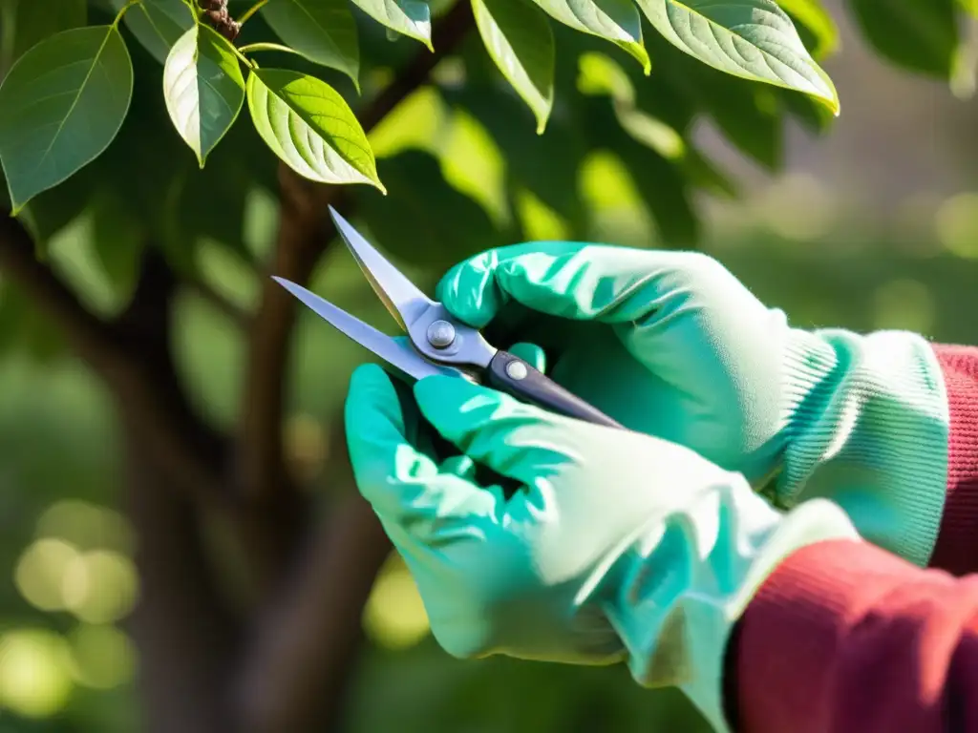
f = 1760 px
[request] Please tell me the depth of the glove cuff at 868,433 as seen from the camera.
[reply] 66.3 cm
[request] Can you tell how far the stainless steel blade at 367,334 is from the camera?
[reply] 61.9 cm
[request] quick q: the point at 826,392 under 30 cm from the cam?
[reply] no
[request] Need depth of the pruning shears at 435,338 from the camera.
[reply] 62.0 cm
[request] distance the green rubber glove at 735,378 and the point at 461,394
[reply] 10.9 cm
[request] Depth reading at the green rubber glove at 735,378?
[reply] 64.4 cm
